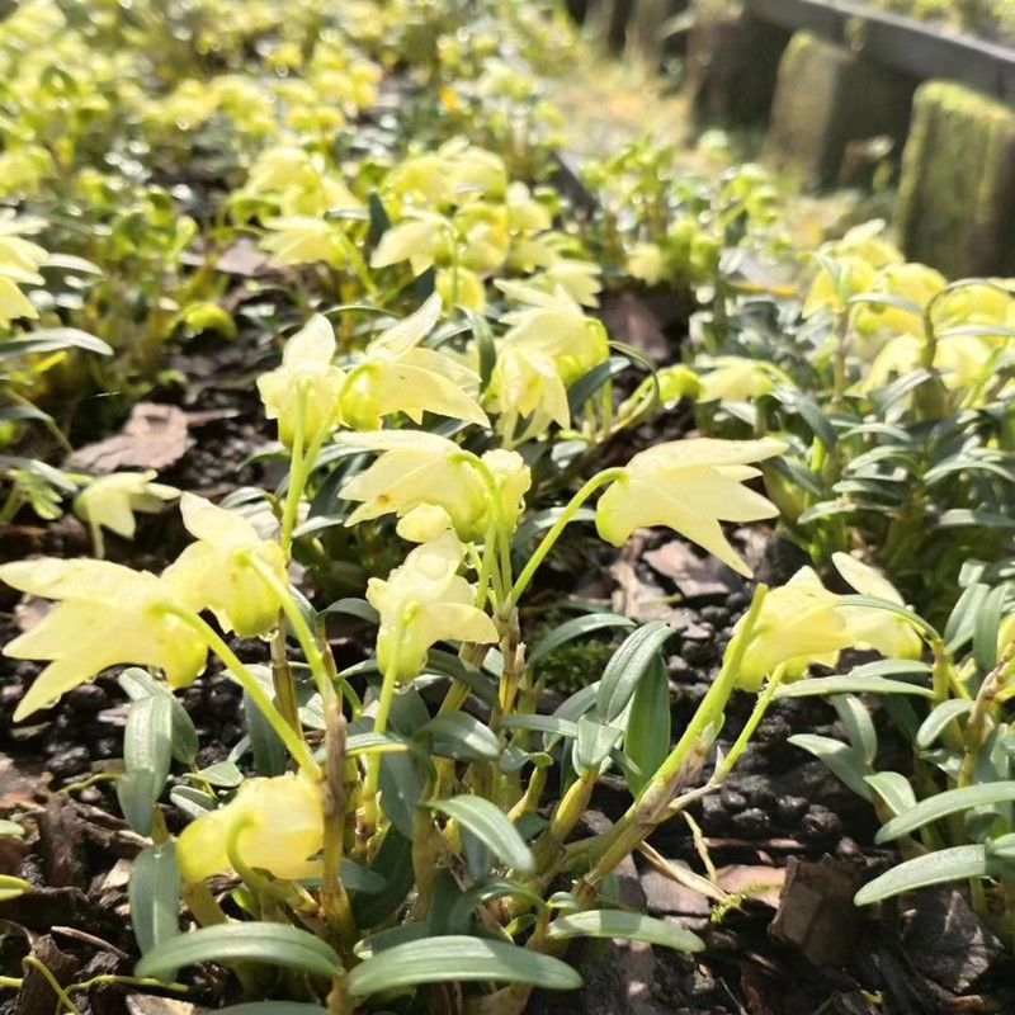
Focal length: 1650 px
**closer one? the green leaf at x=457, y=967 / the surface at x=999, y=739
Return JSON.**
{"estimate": "green leaf at x=457, y=967"}

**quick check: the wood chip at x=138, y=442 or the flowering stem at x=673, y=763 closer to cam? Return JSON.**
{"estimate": "flowering stem"}

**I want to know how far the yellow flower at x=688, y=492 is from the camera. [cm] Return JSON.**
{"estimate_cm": 32.3}

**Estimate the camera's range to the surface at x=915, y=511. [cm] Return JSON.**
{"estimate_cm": 47.4}

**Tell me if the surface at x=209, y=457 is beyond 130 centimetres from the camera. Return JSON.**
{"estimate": false}

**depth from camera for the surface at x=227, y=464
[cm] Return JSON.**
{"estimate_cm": 55.4}

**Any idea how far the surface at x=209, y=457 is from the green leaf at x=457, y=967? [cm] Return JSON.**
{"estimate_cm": 30.2}

